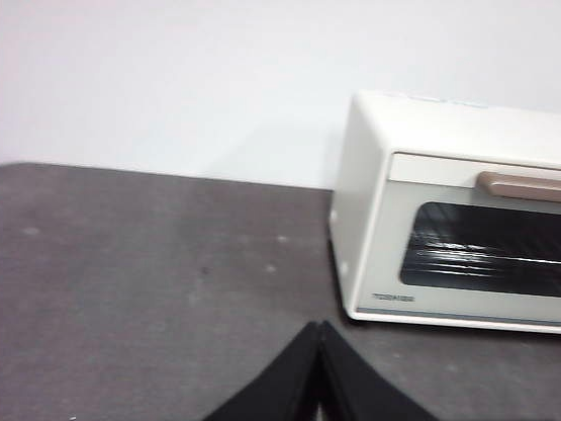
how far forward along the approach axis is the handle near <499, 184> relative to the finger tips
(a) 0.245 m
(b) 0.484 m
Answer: (a)
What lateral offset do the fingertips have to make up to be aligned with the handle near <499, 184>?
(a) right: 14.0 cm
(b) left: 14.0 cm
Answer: (a)
